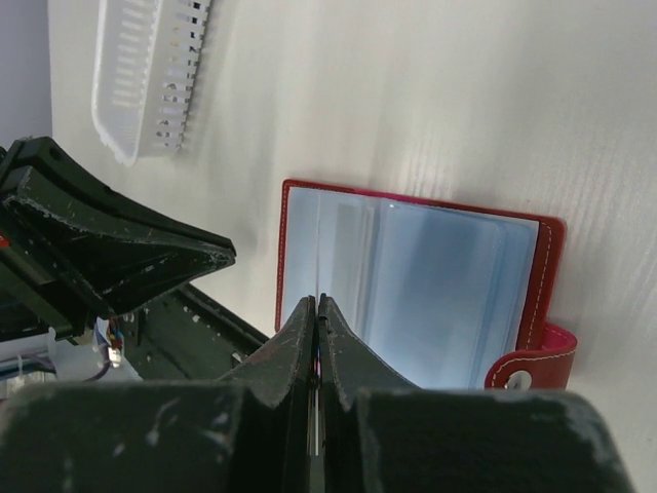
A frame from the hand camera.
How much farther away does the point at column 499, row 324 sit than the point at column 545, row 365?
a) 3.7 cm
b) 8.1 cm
a
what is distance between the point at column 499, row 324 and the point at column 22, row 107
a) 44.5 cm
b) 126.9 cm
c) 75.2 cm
c
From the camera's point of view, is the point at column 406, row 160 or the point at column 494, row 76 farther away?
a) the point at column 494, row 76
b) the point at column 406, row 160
b
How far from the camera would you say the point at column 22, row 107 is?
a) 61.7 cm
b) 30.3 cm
a
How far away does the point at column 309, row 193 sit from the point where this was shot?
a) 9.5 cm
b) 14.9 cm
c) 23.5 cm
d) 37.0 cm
c
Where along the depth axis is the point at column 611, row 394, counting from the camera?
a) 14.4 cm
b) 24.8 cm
a
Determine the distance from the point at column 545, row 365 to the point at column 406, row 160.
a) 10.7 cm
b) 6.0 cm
a
